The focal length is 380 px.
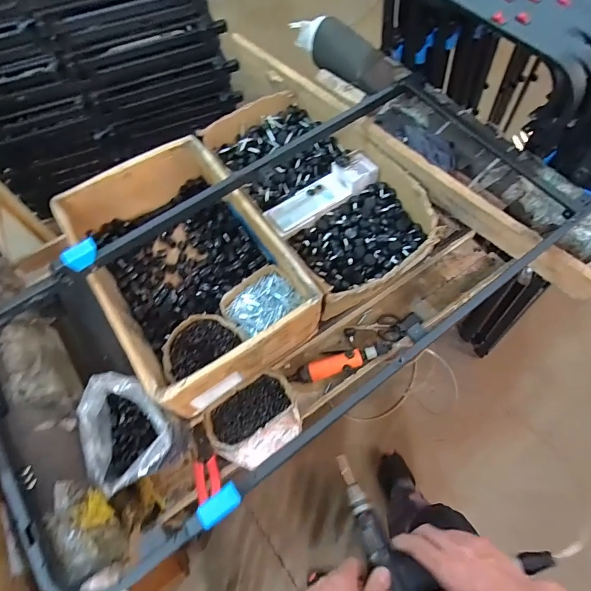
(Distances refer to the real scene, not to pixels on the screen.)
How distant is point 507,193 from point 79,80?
137.5cm

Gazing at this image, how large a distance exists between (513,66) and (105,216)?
1661 millimetres

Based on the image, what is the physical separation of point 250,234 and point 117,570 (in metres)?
0.660

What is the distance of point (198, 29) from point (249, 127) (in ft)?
1.929

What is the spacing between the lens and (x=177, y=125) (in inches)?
60.50

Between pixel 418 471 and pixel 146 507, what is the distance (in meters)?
1.055

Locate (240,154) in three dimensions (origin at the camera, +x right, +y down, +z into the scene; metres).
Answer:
(-0.146, -0.377, 1.005)

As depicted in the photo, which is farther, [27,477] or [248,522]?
[248,522]

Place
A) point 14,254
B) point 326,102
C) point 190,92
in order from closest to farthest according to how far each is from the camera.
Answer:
1. point 326,102
2. point 14,254
3. point 190,92

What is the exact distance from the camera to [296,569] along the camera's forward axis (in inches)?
48.65

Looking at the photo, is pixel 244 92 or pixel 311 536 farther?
pixel 244 92

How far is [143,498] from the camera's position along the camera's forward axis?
744mm

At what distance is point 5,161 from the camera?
154.3 cm

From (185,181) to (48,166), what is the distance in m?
1.026

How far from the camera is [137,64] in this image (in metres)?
1.329

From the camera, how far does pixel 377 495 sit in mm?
1326

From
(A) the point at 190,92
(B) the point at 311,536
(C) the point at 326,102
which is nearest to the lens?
(C) the point at 326,102

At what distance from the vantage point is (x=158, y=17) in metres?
1.250

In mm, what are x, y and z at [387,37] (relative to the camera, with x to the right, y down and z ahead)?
(234, -655, 957)

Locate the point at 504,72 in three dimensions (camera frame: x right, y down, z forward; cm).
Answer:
(84.9, -90.6, 153.5)

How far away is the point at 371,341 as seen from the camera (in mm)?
879

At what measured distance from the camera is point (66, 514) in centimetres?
54.6

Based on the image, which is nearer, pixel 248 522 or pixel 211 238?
pixel 211 238
